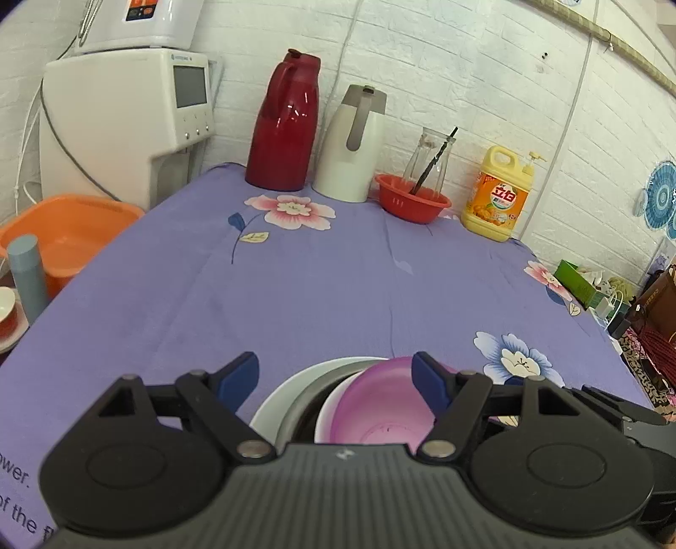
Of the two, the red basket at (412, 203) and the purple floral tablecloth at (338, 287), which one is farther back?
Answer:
The red basket
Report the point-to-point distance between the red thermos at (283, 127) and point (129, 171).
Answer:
13.6 in
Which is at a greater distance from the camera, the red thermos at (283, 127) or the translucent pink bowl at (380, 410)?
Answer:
The red thermos
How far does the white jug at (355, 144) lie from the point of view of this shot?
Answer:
22.7 in
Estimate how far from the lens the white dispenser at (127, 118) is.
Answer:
17.9 in
